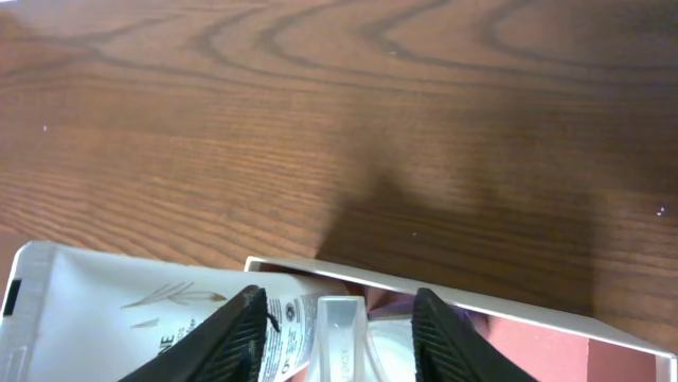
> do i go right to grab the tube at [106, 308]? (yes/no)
no
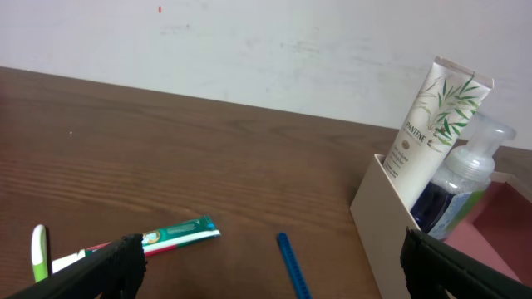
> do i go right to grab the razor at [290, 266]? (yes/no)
yes
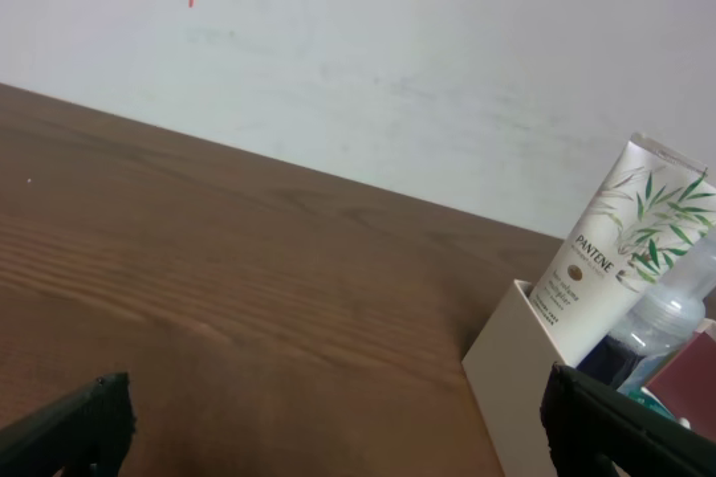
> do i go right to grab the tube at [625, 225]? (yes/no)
yes
